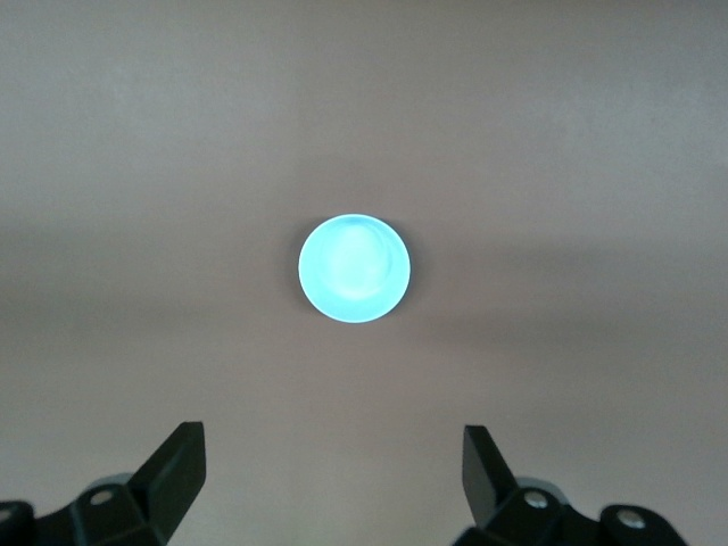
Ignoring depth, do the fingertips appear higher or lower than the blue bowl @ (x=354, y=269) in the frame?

Lower.

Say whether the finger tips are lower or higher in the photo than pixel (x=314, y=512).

Higher.

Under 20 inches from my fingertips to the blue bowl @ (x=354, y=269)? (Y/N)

Y.

